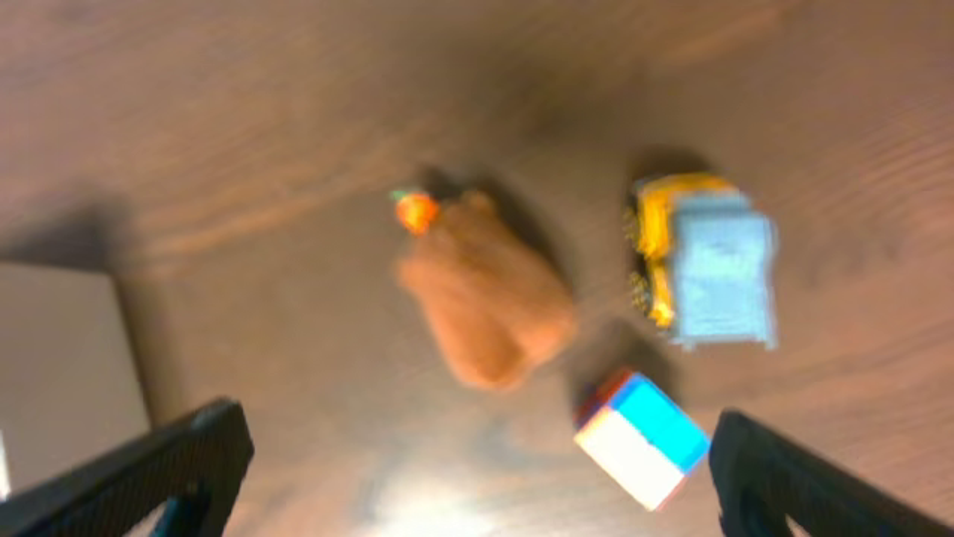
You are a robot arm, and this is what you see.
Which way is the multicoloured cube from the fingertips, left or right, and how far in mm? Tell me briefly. Roughly 91 mm right for the multicoloured cube.
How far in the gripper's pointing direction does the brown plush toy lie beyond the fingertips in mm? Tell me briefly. Roughly 159 mm.
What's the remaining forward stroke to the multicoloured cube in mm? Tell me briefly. About 128 mm.
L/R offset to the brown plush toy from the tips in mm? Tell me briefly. About 7 mm right, I think.
